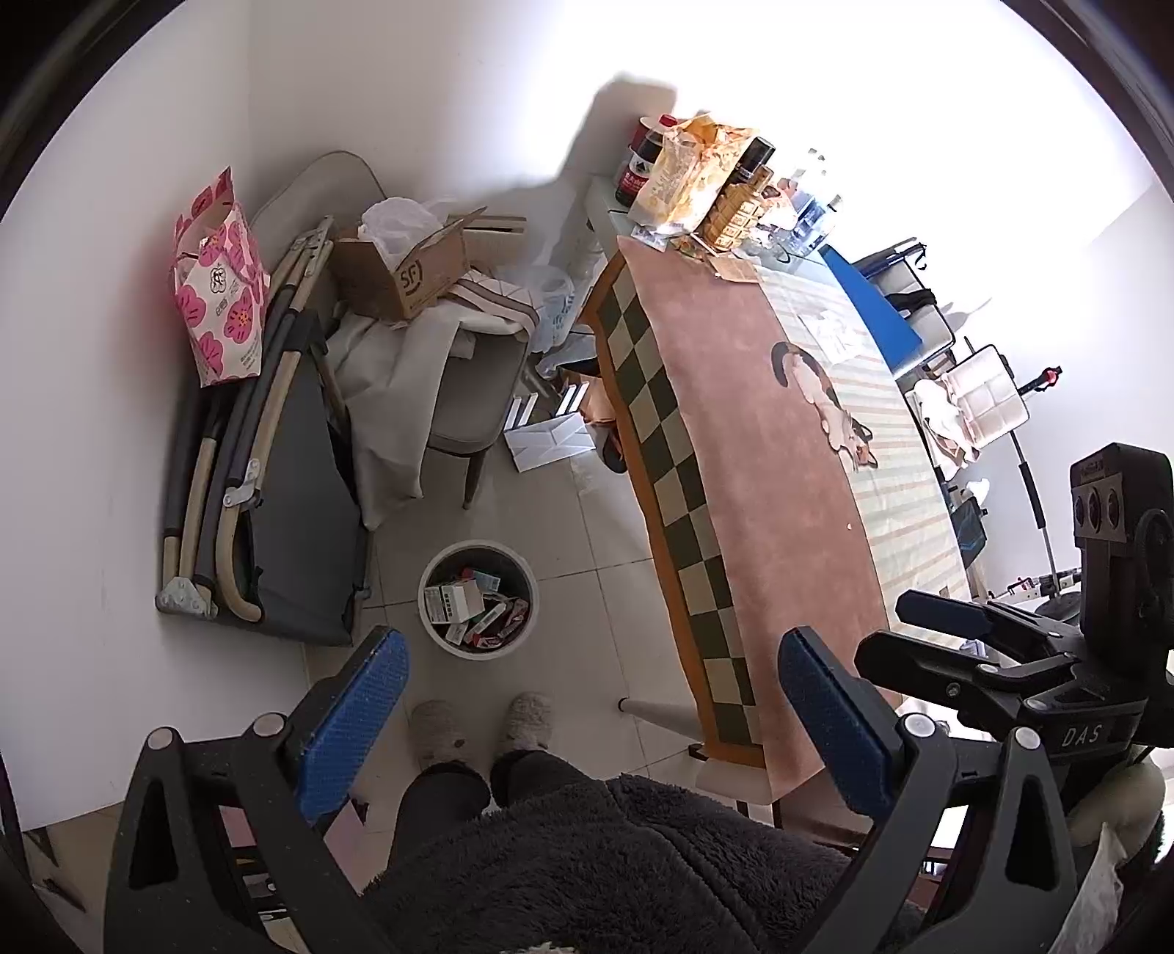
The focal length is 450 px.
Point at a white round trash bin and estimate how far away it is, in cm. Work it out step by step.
Position in the image: (491, 558)
Edge pixels: (417, 600), (538, 600)
Apparent size = 538 - 417 = 121 px
Actual size ≈ 24.6 cm
Distance = focal length * actual size / apparent size = 450 * 24.6 / 121 = 91.5 cm
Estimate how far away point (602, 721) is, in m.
1.093
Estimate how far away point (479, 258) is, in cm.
91.6
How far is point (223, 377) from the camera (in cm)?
37.3
